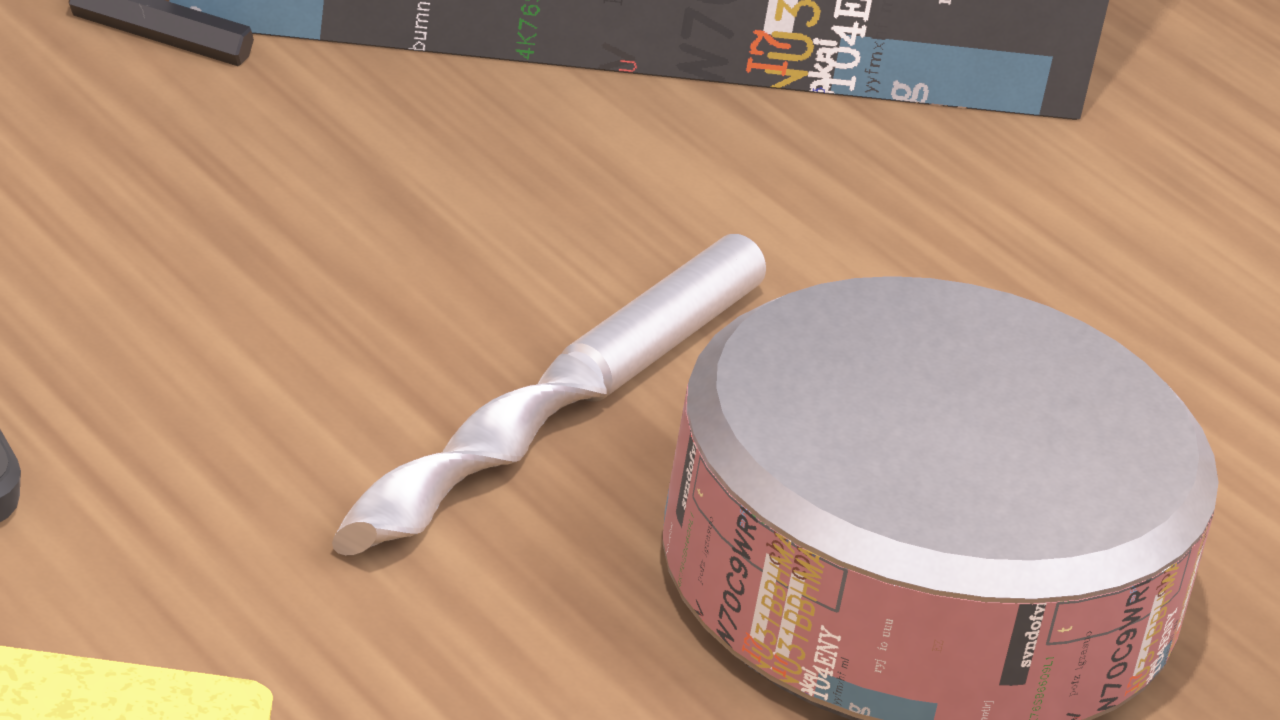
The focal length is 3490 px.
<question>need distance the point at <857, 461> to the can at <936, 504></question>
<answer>15 millimeters</answer>
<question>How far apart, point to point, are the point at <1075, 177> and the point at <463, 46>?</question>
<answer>124 millimeters</answer>
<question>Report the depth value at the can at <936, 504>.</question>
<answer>526 millimeters</answer>
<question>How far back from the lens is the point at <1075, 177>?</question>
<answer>687 millimeters</answer>
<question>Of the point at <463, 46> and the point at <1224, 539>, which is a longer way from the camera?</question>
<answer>the point at <463, 46></answer>
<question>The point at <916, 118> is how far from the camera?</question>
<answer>698 millimeters</answer>
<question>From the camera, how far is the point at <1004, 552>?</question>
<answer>519 millimeters</answer>
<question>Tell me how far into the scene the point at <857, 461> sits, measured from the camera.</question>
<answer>533 millimeters</answer>
